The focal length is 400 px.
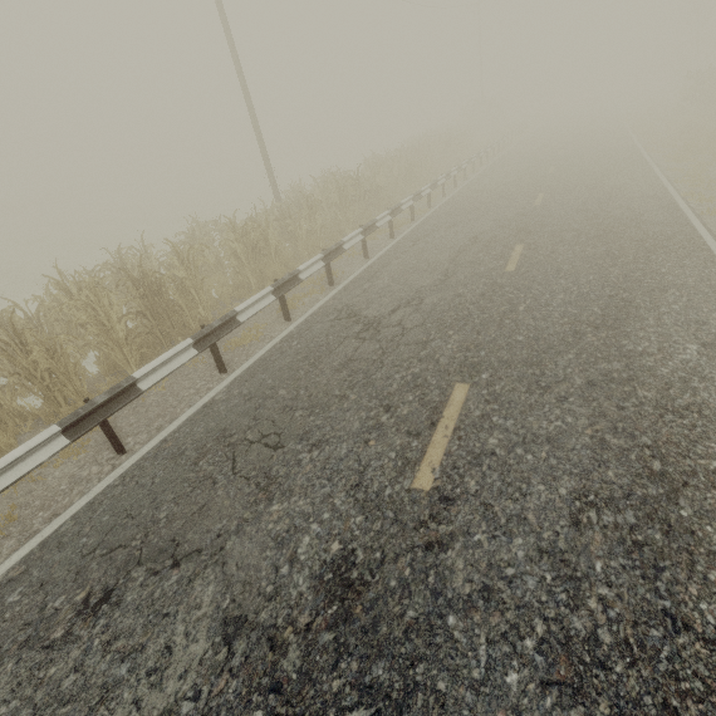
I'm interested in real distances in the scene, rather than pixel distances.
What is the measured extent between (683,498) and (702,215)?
398 inches

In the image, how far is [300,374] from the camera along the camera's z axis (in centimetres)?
606

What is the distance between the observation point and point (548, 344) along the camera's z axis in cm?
556

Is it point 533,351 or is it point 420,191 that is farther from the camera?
point 420,191

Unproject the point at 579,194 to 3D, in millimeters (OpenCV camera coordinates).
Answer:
(7147, -5261, 12896)

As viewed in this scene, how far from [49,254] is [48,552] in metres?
28.4

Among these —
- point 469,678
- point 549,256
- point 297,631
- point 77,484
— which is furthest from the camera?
point 549,256

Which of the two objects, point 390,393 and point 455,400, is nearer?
point 455,400

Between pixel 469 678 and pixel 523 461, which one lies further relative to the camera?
pixel 523 461

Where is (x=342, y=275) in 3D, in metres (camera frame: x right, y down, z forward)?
(-0.39, -2.11, 10.44)

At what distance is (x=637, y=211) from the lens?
34.3 ft

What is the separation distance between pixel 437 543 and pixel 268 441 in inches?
93.7

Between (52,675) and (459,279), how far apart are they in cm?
786

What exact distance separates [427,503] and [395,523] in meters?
0.36

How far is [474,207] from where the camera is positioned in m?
13.7

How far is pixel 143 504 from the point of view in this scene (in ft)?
14.1

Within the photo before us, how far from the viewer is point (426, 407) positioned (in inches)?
189

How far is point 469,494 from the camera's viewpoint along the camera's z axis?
3.62 metres

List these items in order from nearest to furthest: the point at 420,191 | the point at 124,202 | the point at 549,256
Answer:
the point at 549,256
the point at 420,191
the point at 124,202

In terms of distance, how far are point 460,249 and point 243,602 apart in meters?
8.91

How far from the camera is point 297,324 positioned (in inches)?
310
